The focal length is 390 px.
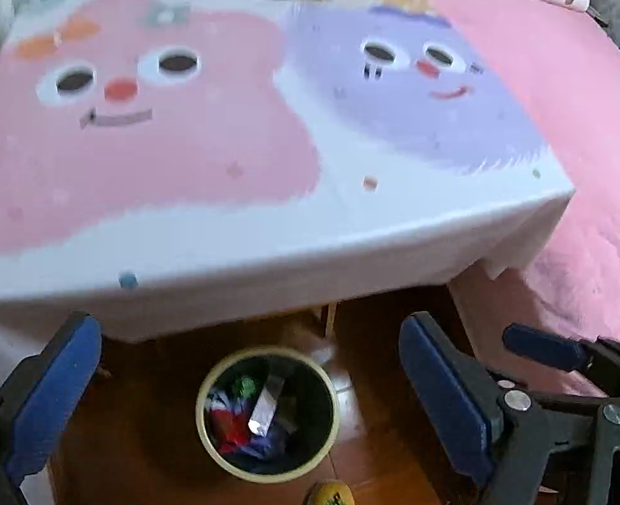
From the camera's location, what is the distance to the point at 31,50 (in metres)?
0.330

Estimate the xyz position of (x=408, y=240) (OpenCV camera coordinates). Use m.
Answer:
(0.085, -0.009, 0.331)

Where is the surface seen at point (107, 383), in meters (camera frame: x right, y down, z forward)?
(-0.443, 0.310, 0.768)

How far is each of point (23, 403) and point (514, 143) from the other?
49.9 cm

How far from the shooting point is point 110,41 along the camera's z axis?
357 millimetres

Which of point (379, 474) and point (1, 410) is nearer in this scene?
point (1, 410)

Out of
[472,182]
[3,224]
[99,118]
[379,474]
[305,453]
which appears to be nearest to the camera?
[3,224]

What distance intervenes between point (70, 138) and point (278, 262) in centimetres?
21.5

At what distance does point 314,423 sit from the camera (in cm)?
71.0

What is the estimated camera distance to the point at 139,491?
686 millimetres

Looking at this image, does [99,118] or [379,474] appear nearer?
[99,118]

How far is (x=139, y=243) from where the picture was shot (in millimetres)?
266

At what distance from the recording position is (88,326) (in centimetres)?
9.7

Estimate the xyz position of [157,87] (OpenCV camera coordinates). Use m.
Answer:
(-0.146, -0.161, 0.336)

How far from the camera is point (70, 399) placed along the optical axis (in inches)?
3.29

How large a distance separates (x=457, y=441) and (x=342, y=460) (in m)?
0.871

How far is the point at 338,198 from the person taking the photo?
0.322 metres

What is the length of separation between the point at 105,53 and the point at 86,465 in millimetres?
818

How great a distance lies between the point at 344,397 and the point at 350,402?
18 millimetres

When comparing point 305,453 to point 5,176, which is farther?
point 305,453

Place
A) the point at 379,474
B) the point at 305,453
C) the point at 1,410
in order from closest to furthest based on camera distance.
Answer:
the point at 1,410, the point at 305,453, the point at 379,474

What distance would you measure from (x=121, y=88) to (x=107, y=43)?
0.093 metres

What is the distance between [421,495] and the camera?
2.689ft
